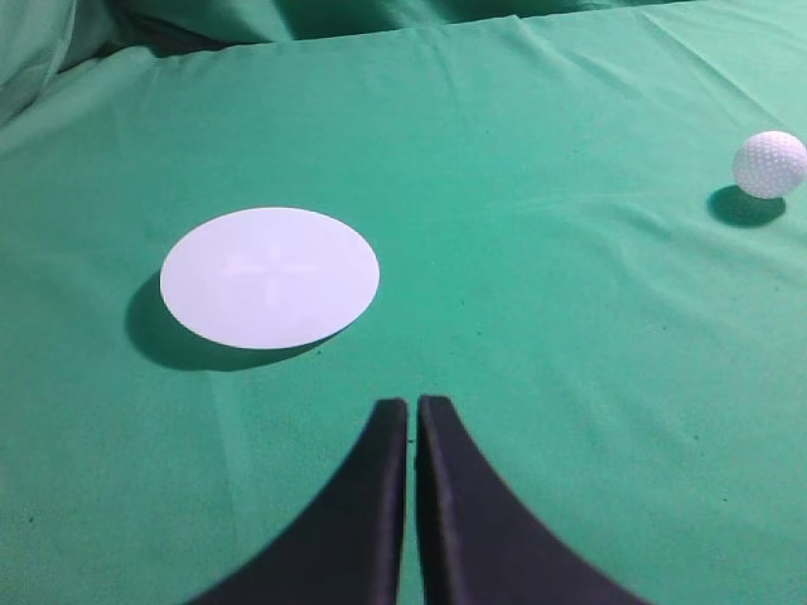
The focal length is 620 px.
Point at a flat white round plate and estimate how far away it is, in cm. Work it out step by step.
Pixel: (271, 279)
Edge pixels: (160, 277), (378, 277)
Apparent span = 378 - 160 = 218 px
Physical span: about 11.9 cm
Distance = focal length * physical span / apparent span = 620 * 11.9 / 218 = 33.8 cm
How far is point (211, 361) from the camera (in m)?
0.310
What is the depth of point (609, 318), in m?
0.315
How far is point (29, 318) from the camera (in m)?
0.341
